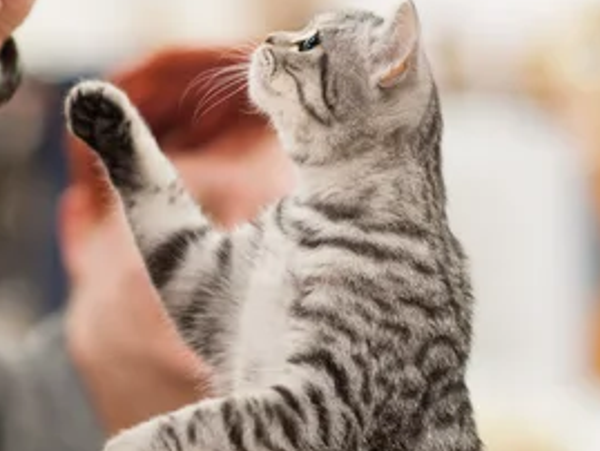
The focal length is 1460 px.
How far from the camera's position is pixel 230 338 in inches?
19.5

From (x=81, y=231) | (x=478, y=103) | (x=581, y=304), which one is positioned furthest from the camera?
(x=581, y=304)

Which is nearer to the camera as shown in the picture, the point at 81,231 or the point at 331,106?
the point at 331,106

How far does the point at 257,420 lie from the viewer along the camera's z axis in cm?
44

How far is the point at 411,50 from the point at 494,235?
0.48m

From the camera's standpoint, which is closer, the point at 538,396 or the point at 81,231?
the point at 81,231

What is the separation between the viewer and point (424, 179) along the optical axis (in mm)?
485

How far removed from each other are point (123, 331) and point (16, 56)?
141 mm

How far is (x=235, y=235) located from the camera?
0.51 meters

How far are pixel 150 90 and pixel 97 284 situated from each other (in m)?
0.14

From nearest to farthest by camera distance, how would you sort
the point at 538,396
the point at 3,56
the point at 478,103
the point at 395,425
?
the point at 395,425 < the point at 3,56 < the point at 478,103 < the point at 538,396

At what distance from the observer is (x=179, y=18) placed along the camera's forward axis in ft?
3.59

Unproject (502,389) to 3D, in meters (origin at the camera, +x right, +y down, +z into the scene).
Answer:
(0.15, 0.12, 1.10)

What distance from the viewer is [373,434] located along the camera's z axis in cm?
45

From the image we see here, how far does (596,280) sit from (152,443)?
356 centimetres

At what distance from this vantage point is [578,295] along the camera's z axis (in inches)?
112

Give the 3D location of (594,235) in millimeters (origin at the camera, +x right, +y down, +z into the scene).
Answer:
(803, 28, 3945)

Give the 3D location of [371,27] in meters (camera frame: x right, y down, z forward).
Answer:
(0.02, -0.07, 0.49)

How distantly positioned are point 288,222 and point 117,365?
186 millimetres

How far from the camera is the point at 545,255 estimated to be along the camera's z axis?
1.29 m

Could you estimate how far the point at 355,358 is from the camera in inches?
17.5

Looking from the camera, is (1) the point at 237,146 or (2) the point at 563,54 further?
(2) the point at 563,54

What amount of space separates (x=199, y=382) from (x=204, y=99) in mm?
121
